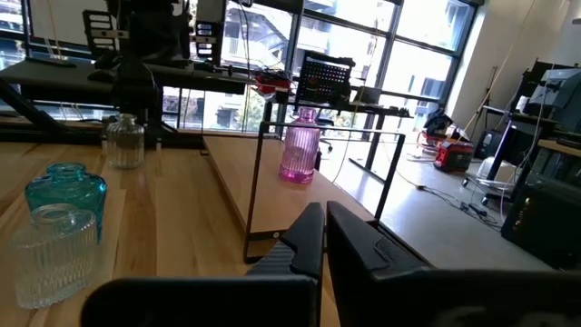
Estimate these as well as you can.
how about the spot at (460, 183), is it farther than 200 centimetres from the camera
Reply YES or NO. -> YES
By how much does the camera's distance to the spot at (455, 189) exceed its distance to the spot at (309, 103)? Round it. Say it as you would aloud. -> ninety-three centimetres
How far is the spot at (275, 90) from where the picture was taken? Round it. Say it as you would aloud. -> two hundred sixty-seven centimetres
